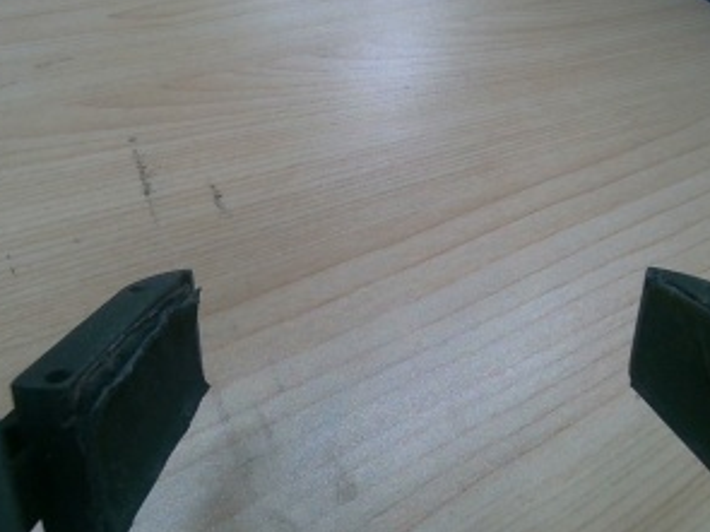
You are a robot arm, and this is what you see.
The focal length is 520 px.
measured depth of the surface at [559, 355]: 155 mm
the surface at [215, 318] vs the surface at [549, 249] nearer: the surface at [215, 318]
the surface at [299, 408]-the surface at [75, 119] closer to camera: the surface at [299, 408]
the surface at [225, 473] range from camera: 127 mm
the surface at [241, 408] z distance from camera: 136 mm
